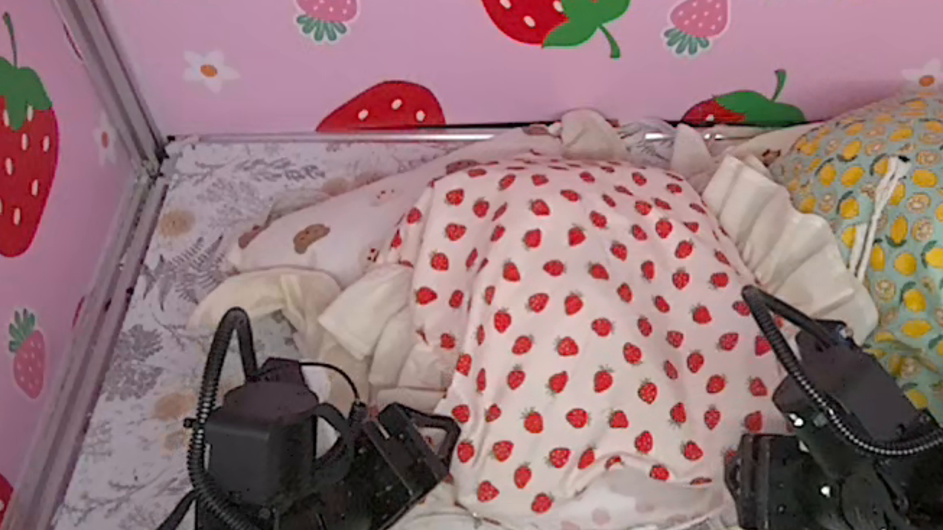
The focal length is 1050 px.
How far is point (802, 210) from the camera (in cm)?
94.8
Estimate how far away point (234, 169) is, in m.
1.224
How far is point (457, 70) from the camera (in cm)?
120.9
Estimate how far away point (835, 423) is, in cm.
60.0
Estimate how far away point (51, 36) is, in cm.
109.5
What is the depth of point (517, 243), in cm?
87.5
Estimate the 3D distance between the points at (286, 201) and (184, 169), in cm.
14.6
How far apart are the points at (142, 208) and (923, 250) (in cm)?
89.2
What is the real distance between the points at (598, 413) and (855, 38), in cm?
58.2
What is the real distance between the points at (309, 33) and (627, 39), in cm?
35.6
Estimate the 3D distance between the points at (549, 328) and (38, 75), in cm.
60.2
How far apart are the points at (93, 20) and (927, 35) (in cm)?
90.4
